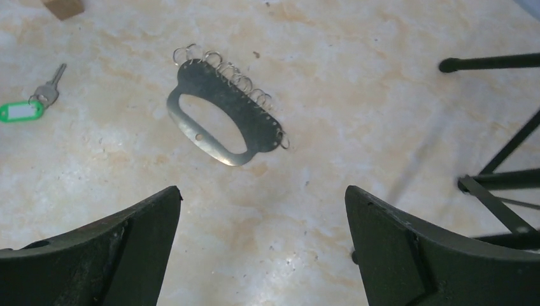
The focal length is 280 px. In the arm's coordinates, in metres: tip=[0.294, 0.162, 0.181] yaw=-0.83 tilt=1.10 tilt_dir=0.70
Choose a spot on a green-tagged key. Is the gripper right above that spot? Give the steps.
Green-tagged key: at (25, 111)
Going straight down, the gripper lands at: (252, 206)
Offset right in the image ≈ -0.259 m
Offset up in the image ≈ 0.102 m
Image right, in the arm's axes = (cos(yaw), sin(yaw)) = (cos(-0.83), sin(-0.83)) = (0.675, -0.738)
Image up, in the arm's axes = (-sin(yaw), cos(yaw)) = (0.738, 0.675)
Move = offset right * image right + offset up * image up = -0.259 * (0.675, -0.738) + 0.102 * (0.738, 0.675) = (-0.100, 0.260) m
Target = tip + move = (0.294, 0.162) + (-0.100, 0.260) = (0.194, 0.422) m
Distance to move = sqrt((-0.100)^2 + 0.260^2) = 0.279 m
Lined up (within 0.02 m)? 0.279 >= 0.02, so no
